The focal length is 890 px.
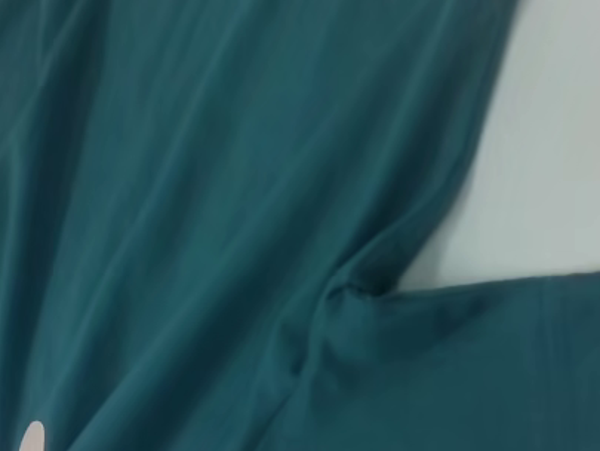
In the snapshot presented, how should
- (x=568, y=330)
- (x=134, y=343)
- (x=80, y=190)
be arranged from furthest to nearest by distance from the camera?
(x=80, y=190)
(x=134, y=343)
(x=568, y=330)

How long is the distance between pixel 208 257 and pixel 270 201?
0.034 metres

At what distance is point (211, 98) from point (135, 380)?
0.380 ft

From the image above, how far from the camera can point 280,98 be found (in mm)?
330

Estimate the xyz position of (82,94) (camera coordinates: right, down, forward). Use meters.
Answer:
(-0.102, -0.061, 0.418)

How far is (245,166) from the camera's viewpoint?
327 mm

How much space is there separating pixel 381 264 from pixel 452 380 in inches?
1.72

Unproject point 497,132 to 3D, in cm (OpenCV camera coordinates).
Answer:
(5.8, -2.7, 27.2)

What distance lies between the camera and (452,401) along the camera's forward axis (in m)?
0.246

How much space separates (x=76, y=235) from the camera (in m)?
0.382

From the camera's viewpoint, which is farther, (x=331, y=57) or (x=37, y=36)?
(x=37, y=36)

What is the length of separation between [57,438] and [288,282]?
111 mm

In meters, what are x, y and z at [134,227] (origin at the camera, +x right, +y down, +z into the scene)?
(-0.065, 0.001, 0.351)

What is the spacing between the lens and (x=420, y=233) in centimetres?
27.4

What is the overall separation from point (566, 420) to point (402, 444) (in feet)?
0.150

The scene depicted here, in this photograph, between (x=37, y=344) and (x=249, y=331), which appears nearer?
(x=249, y=331)

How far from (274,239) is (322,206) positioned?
0.020 meters

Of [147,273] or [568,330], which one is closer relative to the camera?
[568,330]

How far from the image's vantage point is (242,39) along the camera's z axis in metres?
0.358

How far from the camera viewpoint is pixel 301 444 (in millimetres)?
268

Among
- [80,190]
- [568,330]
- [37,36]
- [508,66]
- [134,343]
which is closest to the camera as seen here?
[568,330]

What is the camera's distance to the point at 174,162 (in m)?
0.353

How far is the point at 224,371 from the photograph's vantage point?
11.60 inches
